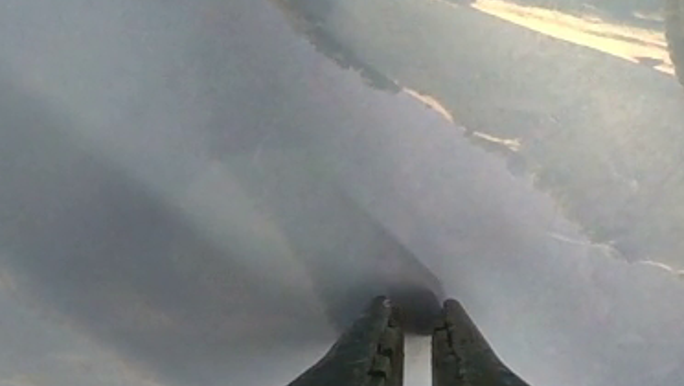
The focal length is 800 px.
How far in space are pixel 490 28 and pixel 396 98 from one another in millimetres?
19

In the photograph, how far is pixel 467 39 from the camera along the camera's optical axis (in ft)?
0.43

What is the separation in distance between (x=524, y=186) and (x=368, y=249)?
0.03 metres

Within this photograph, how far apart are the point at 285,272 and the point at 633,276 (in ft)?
0.22

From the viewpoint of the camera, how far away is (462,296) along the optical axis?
14.7cm

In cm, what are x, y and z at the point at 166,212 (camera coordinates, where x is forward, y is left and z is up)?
(13.9, 2.9, -0.3)

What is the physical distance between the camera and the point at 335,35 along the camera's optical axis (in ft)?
0.43

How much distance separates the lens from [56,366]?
0.485 ft

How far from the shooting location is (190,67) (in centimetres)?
13.2

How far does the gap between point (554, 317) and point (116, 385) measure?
8.3 centimetres

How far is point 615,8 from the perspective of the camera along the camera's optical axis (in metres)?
0.13

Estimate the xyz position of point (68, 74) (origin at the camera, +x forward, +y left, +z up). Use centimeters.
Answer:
(13.1, 4.3, 1.9)

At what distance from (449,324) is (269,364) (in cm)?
4.0

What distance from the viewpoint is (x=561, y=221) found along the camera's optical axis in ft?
0.47

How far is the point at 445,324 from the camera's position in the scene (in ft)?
0.43

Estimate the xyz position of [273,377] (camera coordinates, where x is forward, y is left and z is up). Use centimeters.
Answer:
(15.1, 1.3, -3.5)

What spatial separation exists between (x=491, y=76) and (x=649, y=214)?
4.1 cm

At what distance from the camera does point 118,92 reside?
132 millimetres
